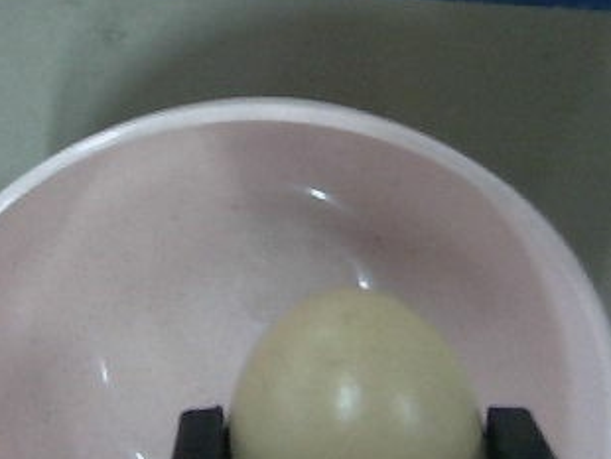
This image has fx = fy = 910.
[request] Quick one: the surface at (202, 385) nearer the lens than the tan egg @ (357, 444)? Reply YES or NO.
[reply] NO
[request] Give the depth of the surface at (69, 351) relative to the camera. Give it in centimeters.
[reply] 26.2 centimeters
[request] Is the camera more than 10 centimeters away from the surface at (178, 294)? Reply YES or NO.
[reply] YES
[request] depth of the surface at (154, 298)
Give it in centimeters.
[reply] 25.9 centimeters
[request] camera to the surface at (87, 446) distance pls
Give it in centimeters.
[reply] 27.6 centimeters
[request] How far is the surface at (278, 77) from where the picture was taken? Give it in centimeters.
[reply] 25.1 centimeters
